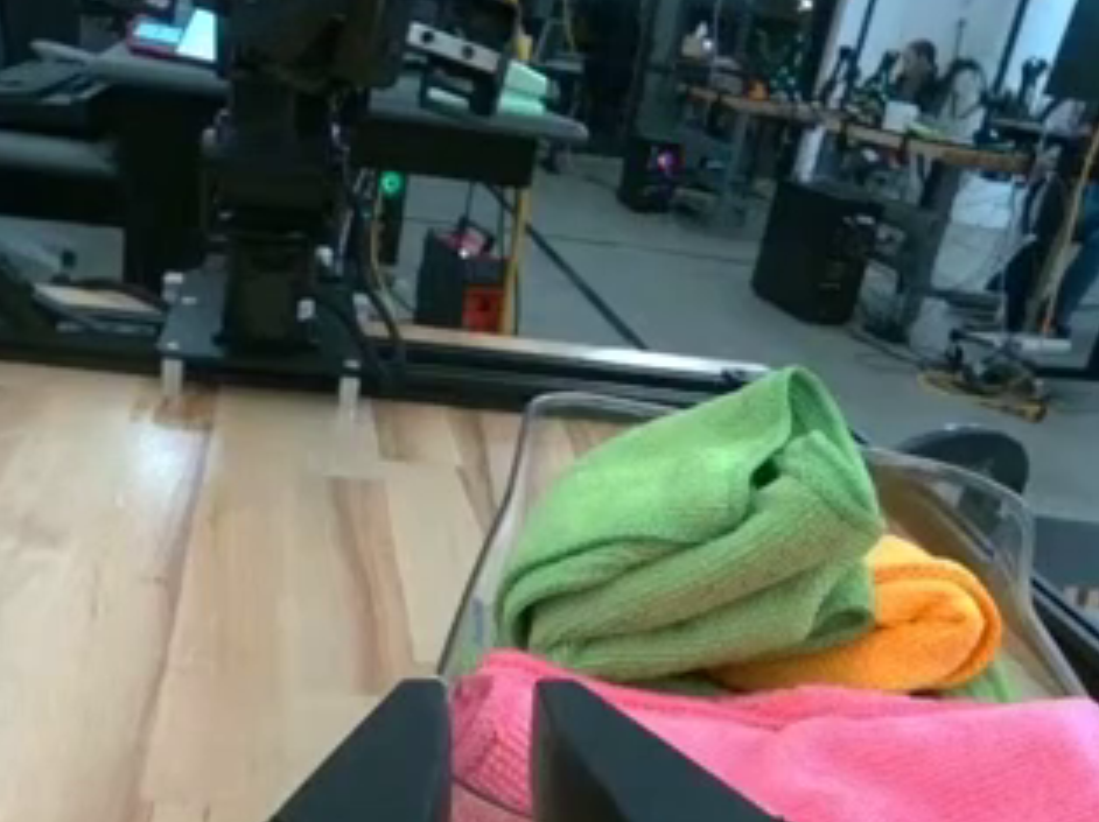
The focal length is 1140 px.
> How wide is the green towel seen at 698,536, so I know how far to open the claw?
approximately 9.9 cm
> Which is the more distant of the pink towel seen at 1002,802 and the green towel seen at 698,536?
the green towel
